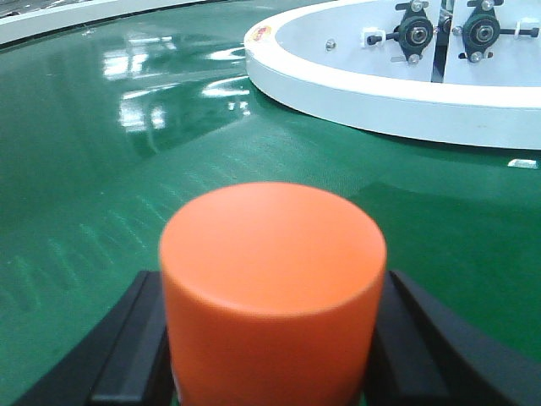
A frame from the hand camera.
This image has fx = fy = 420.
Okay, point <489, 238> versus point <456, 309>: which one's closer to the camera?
point <456, 309>

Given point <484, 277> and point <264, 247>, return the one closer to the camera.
point <264, 247>

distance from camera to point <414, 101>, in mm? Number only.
336

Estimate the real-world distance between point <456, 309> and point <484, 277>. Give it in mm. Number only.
33

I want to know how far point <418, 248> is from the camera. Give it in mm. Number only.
255

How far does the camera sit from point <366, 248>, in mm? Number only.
81

